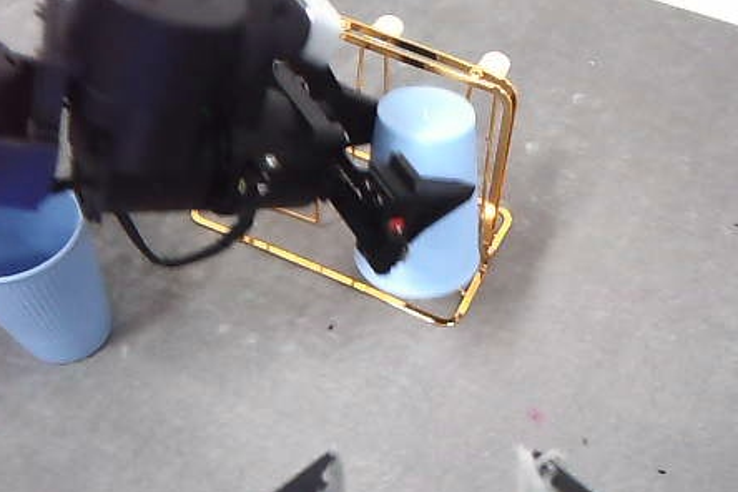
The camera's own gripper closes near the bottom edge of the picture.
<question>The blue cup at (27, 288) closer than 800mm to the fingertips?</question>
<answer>yep</answer>
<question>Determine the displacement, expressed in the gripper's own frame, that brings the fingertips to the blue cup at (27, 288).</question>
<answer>233mm left, 60mm down, 286mm forward</answer>
